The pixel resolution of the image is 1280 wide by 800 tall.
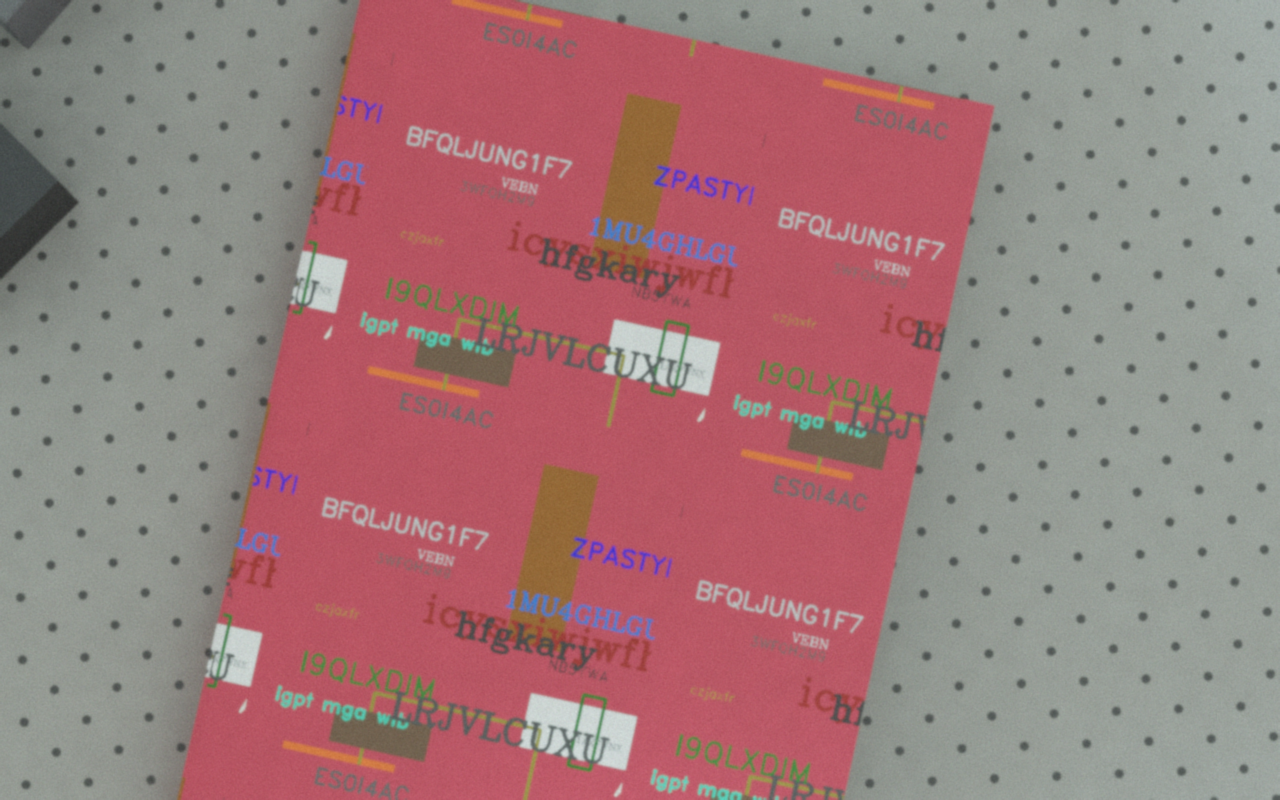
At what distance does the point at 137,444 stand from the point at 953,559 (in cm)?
21.3

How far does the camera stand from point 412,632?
1183 millimetres

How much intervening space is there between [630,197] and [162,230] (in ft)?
0.405

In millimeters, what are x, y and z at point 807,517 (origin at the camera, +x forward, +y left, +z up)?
(1185, -42, -30)

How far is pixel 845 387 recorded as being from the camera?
1.188 metres

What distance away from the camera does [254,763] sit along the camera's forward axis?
1.180m

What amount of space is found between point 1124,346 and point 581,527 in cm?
15.0

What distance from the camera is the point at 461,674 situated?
1182 mm

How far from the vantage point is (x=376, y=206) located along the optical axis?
1191 mm

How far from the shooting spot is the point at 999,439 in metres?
1.209

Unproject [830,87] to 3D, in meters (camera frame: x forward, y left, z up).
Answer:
(1.194, -0.049, 0.080)

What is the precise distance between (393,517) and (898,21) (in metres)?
0.185

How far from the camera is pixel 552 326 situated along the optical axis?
1.189m

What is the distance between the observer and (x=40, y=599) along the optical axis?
120.5cm

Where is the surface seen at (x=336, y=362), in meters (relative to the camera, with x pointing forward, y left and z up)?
(1.188, 0.077, 0.010)

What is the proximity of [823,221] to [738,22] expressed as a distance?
63mm

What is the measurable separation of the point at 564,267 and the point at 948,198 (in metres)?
0.099

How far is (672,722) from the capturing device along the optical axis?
118.1 cm
